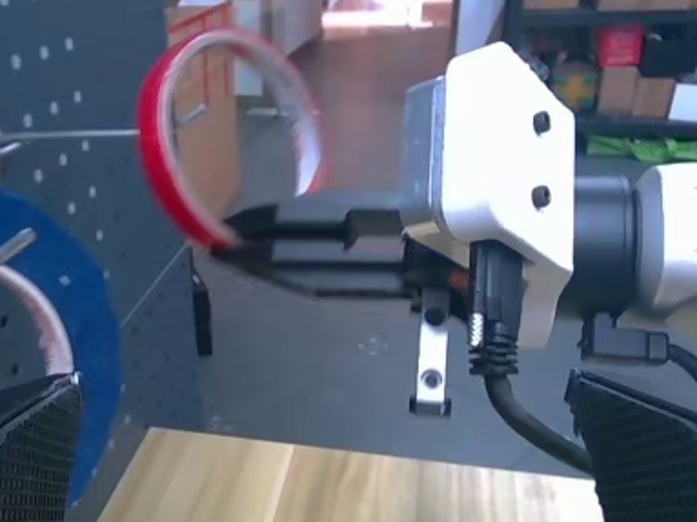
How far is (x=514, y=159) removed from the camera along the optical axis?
7.15 inches

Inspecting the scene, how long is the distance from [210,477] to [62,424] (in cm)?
35.9

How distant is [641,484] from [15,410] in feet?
0.246

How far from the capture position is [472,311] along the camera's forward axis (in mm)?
183

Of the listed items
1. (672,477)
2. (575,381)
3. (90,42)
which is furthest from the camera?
(90,42)

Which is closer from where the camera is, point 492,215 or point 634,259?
point 492,215

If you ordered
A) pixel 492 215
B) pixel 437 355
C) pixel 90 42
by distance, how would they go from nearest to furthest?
1. pixel 492 215
2. pixel 437 355
3. pixel 90 42

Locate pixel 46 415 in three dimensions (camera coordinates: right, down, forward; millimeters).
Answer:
(-37, 19, 83)

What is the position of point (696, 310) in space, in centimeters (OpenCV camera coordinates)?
(11.0, 1.6, 23.9)

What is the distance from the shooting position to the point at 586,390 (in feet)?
0.344

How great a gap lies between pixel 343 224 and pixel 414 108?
2.16 inches

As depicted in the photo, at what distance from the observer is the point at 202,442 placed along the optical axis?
1.500 feet

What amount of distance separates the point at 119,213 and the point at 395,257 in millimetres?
237

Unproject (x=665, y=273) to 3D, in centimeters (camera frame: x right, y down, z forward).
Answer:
(9.6, 0.4, 22.9)

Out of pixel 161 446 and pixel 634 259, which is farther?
pixel 161 446

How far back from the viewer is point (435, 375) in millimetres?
222

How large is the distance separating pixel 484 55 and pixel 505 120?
16 mm

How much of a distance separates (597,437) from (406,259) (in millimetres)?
135

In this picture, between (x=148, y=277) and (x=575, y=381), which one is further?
(x=148, y=277)

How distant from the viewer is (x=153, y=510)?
15.67 inches

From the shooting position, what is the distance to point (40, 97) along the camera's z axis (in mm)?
329

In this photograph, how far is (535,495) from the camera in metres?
0.424

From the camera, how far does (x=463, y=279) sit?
22.8 centimetres
